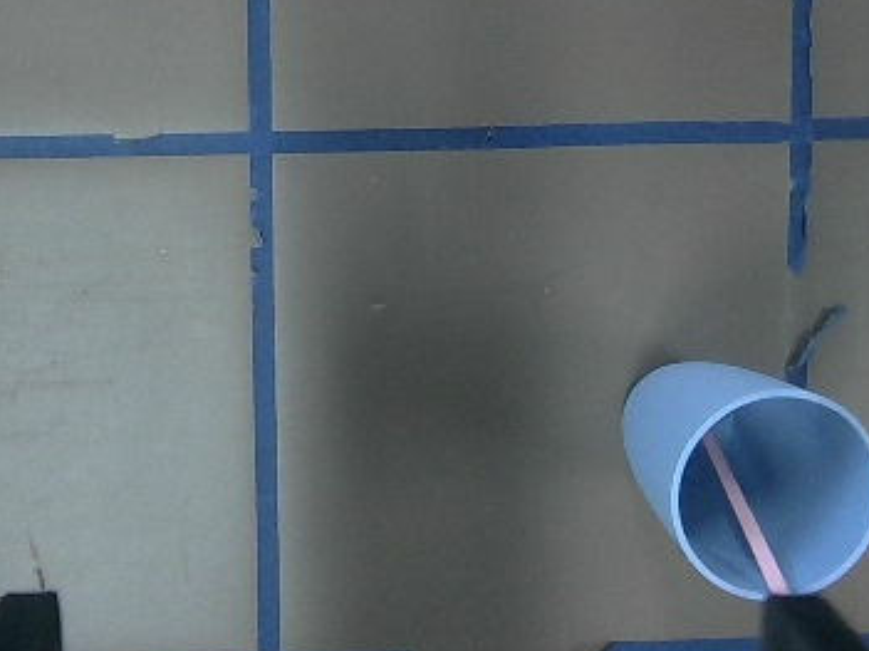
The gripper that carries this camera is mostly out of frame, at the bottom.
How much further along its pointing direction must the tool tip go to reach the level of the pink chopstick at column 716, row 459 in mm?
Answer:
Approximately 330 millimetres.
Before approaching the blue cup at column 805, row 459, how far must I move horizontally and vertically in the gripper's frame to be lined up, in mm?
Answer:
The in-plane displacement from the gripper axis to the blue cup at column 805, row 459 amounts to 188 millimetres to the right and 77 millimetres down.
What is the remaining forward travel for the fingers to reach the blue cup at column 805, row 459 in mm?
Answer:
300 millimetres in the pointing direction.
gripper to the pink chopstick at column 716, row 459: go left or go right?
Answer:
Looks like right.
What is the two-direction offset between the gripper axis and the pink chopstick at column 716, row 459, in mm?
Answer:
The gripper should go 162 millimetres to the right and 87 millimetres down.
